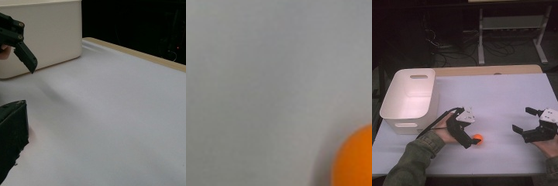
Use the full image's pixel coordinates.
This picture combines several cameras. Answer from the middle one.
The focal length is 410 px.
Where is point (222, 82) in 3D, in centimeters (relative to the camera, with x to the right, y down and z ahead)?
(-2.7, -0.5, 20.0)

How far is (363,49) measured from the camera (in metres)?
0.20

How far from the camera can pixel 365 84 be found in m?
0.19

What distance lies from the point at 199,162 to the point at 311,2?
3.89 inches

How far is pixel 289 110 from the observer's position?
0.19 metres

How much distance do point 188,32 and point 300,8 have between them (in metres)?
0.06

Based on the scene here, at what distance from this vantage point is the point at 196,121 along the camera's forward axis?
19.3cm

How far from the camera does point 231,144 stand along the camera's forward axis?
18.5 centimetres

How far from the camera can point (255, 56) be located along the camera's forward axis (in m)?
0.20

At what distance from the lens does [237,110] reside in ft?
0.63

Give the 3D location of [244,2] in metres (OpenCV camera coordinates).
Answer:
(-0.018, -0.049, 0.220)

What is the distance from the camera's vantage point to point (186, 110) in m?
0.20

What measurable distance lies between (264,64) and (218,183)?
6.1 cm

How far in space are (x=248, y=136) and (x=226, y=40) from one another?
0.06 meters

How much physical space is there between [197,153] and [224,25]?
7.0 centimetres

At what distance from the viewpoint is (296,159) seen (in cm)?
17.7

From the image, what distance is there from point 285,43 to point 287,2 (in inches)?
1.02

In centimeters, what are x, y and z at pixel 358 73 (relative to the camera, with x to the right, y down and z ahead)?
(3.8, -0.9, 19.1)
